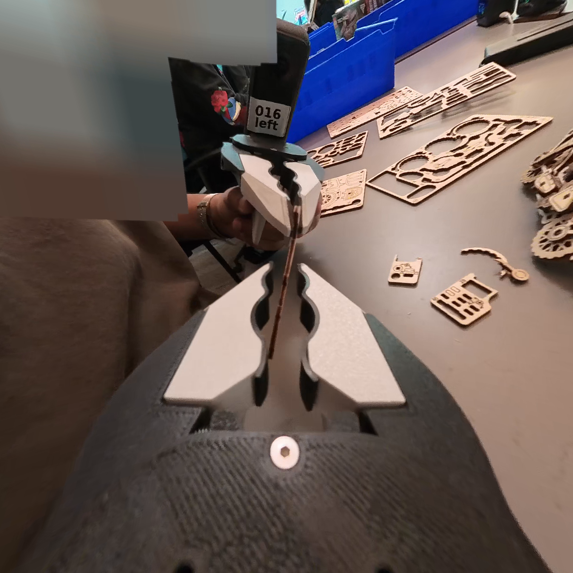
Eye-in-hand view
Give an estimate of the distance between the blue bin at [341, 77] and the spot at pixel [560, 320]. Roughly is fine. 56 centimeters.
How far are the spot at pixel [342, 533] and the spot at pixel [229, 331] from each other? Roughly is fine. 6 centimeters.
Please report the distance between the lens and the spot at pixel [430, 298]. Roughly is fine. 18 centimeters.
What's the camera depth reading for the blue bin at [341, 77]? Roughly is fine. 48 centimeters.
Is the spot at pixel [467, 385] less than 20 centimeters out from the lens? Yes.
